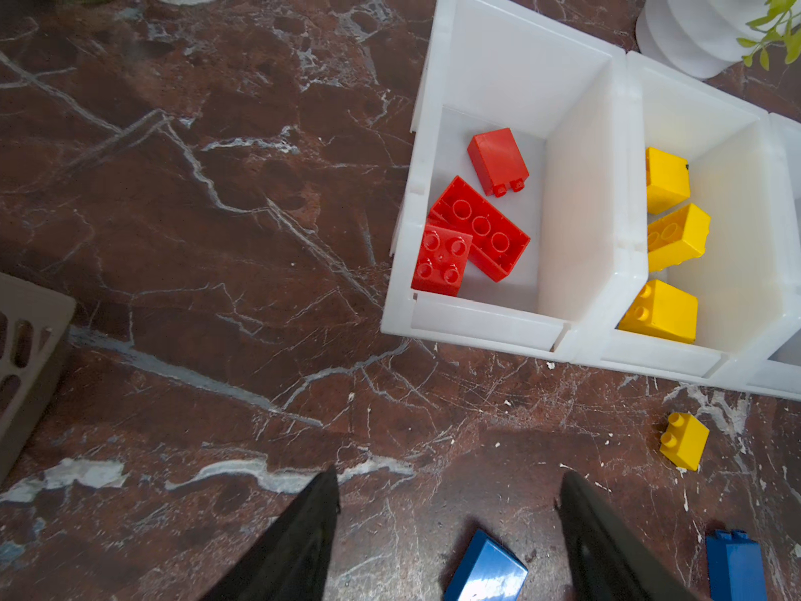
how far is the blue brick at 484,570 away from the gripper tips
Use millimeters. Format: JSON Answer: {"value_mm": 135}
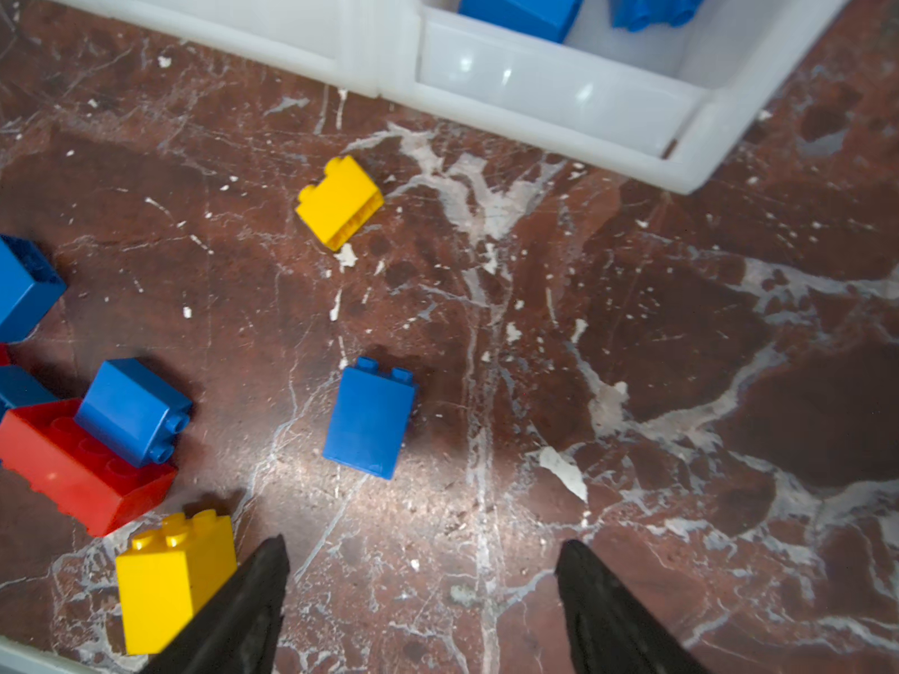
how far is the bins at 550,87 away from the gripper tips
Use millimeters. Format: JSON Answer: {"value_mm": 140}
